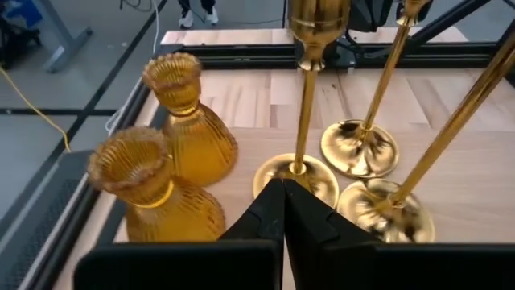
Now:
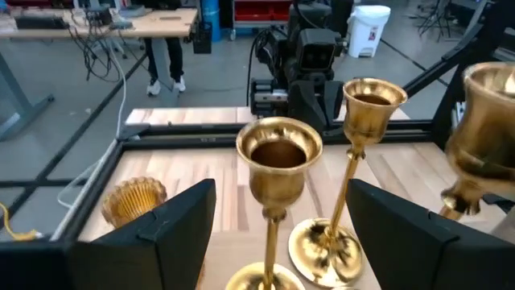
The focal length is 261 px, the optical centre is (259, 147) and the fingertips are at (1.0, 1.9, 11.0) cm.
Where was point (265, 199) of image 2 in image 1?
[306, 28]
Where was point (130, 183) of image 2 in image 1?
[166, 57]
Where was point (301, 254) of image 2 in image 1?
[333, 150]
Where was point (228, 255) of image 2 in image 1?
[260, 146]
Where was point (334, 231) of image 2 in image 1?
[369, 125]
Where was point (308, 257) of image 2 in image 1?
[341, 151]
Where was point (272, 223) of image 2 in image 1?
[309, 70]
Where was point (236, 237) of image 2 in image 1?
[268, 132]
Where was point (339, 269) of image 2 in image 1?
[371, 162]
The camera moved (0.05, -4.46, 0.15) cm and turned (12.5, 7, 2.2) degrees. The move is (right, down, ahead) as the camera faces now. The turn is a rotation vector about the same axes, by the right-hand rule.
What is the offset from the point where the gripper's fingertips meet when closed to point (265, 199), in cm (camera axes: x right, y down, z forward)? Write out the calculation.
In image 1: (306, 28)
Lens distortion: small
Corrected for the turn = (306, 28) rotated by (-12.5, -7, -2.2) degrees = (268, 92)
Disparity in y = 92 - 199 = -107 px
Pixels from centre = 92 - 147 = -55 px
Depth = (focal length * move down - pixels from centre * move ahead) / disparity = (261 * (-4.46) - (-55) * 0.15) / (-107) = (-1164.06 - (-8.25)) / (-107) = -1155.81 / (-107) = 10.8 cm
Right of the camera = (x - centre x) * depth / focal length = (265 - 259) * 10.8 / 261 = 0.2 cm
Down from the camera = (y - centre y) * depth / focal length = (199 - 147) * 10.8 / 261 = 2.2 cm
From the fingertips = (right, down, depth) - fingertips = (0.2, 2.2, 10.8) - (1.0, 1.9, 11.0) = (-0.8, 0.3, -0.2) cm
Between the fingers? yes
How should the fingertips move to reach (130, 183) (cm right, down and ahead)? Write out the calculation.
In image 1: (166, 57)
Lens distortion: small
Corrected for the turn = (166, 57) rotated by (-12.5, -7, -2.2) degrees = (131, 118)
Disparity in y = 118 - 183 = -65 px
Pixels from centre = 118 - 147 = -29 px
Depth = (focal length * move down - pixels from centre * move ahead) / disparity = (261 * (-4.46) - (-29) * 0.15) / (-65) = (-1164.06 - (-4.35)) / (-65) = -1159.71 / (-65) = 17.8 cm
Right of the camera = (x - centre x) * depth / focal length = (130 - 259) * 17.8 / 261 = -8.8 cm
Down from the camera = (y - centre y) * depth / focal length = (183 - 147) * 17.8 / 261 = 2.5 cm
From the fingertips = (right, down, depth) - fingertips = (-8.8, 2.5, 17.8) - (1.0, 1.9, 11.0) = (-9.8, 0.6, 6.8) cm
Between the fingers? no
